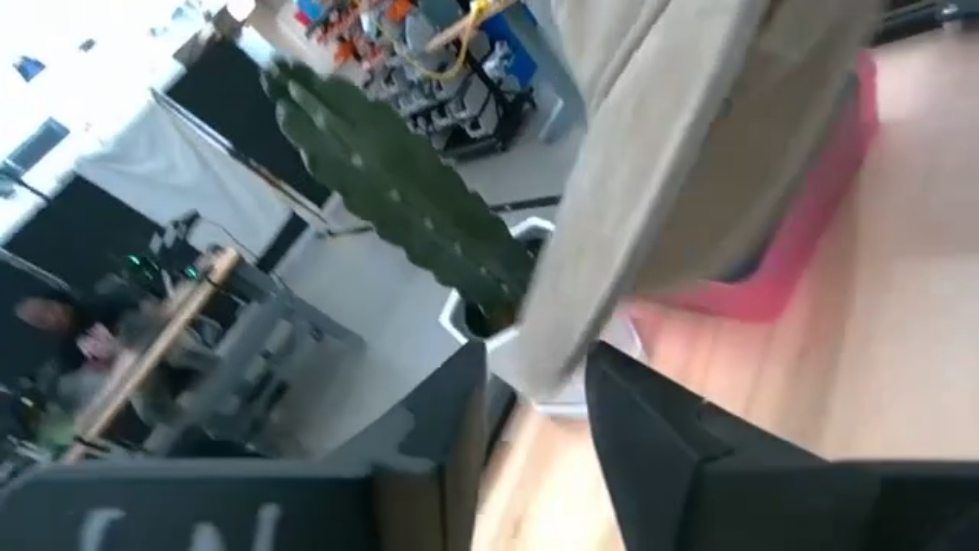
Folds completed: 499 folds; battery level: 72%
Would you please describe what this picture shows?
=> A tilted view from a dark gripper shows a beige fabric-like item in front of it, with a potted cactus and a pinkish-red container on a light wooden surface, and a cluttered workspace in the background.
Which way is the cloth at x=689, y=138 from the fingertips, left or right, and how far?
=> right: 2.2 cm
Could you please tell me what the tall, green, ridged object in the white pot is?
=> It is a cactus.
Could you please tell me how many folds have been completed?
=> 499 folds have been completed.
